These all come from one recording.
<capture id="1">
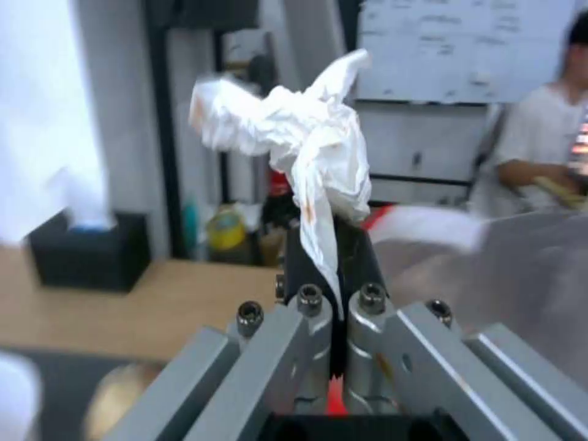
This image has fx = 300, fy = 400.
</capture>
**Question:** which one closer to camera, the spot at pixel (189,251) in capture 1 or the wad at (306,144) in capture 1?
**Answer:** the wad at (306,144) in capture 1

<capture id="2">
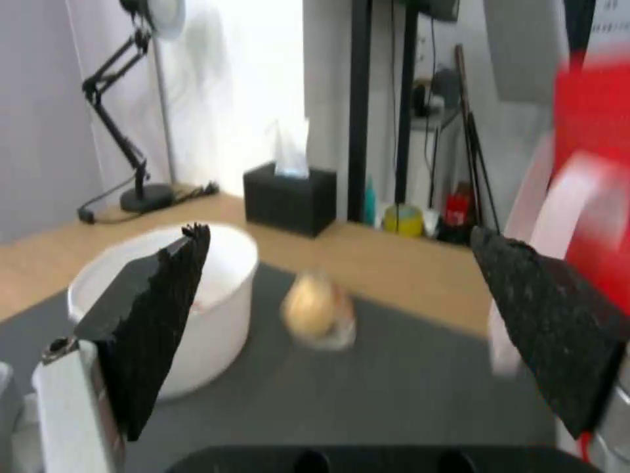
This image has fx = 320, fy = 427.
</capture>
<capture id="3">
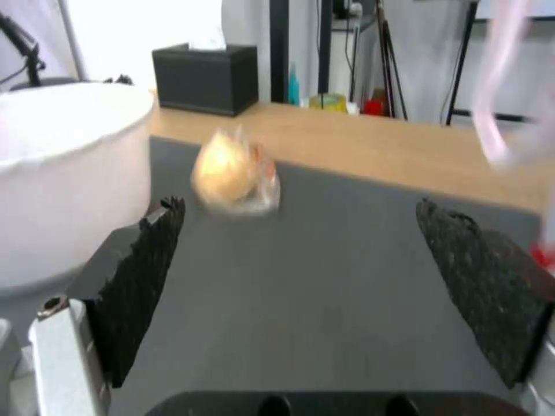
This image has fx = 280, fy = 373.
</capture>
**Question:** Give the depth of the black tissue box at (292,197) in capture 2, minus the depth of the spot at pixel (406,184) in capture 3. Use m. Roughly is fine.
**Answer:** 0.3 m

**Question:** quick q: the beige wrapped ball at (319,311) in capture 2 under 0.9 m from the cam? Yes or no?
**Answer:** yes

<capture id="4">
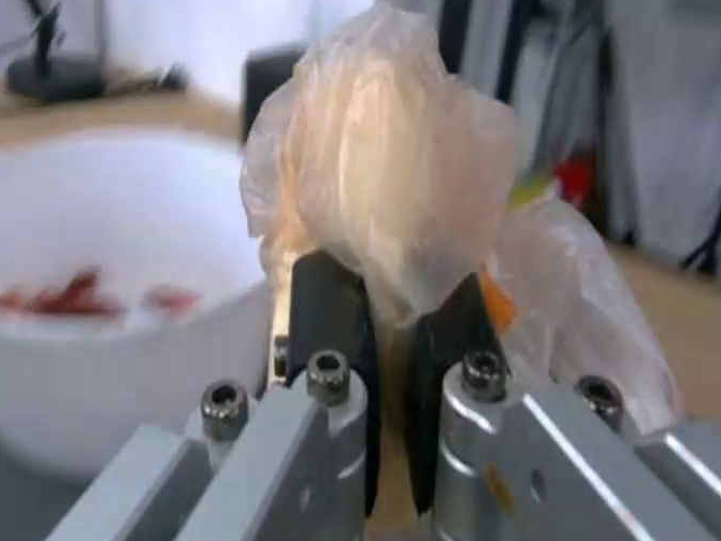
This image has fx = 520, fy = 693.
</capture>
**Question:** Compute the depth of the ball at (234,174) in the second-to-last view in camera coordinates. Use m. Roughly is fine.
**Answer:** 0.3 m

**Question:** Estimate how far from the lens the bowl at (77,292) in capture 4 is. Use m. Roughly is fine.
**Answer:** 0.4 m

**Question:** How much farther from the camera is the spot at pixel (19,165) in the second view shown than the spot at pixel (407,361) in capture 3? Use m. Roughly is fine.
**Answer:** 0.8 m

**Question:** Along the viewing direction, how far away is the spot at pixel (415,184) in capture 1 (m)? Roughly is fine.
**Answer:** 3.0 m

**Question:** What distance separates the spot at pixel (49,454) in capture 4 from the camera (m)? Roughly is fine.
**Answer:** 0.3 m

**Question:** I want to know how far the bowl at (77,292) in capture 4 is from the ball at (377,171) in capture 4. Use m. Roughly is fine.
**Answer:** 0.4 m

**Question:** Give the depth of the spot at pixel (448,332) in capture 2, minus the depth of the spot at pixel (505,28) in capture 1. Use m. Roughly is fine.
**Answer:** -1.8 m

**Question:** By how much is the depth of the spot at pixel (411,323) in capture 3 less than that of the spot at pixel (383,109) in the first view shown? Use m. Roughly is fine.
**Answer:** 2.5 m

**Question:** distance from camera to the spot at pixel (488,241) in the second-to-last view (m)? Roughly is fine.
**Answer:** 0.1 m

